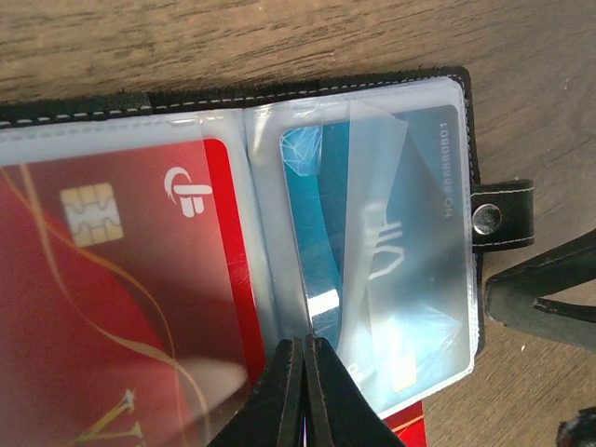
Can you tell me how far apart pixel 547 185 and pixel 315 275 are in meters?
0.121

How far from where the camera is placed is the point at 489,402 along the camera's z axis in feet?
0.512

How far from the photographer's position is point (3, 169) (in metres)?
0.060

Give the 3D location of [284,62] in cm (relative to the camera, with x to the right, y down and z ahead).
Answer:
(-0.4, -4.2, 9.2)

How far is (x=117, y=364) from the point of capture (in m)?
0.073

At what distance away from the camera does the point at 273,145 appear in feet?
0.269

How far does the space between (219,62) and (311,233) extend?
0.150 ft

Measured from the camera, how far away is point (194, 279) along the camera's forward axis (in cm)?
7.8

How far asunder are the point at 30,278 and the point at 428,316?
0.100 m

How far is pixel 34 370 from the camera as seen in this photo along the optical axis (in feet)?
0.218

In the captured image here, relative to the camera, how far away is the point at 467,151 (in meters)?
0.106

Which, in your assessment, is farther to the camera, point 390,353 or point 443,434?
point 443,434

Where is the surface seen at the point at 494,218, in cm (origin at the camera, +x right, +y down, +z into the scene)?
(6.0, -0.3, 11.4)

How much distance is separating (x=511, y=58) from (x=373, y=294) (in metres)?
0.103

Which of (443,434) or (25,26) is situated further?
(443,434)

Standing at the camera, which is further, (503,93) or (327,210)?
(503,93)

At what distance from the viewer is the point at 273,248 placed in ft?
0.279

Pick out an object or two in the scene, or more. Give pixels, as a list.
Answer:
- open card holder (469,107)
